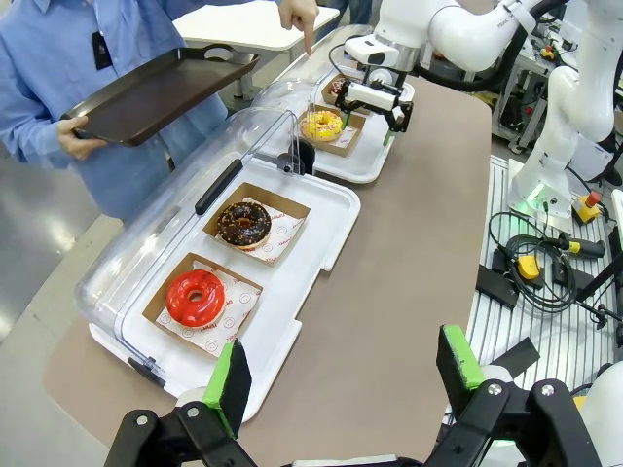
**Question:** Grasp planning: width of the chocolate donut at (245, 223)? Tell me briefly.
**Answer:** Around 8.9 cm, I'd say.

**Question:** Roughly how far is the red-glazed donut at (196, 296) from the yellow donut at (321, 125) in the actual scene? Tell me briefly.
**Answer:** Somewhere around 46.0 cm.

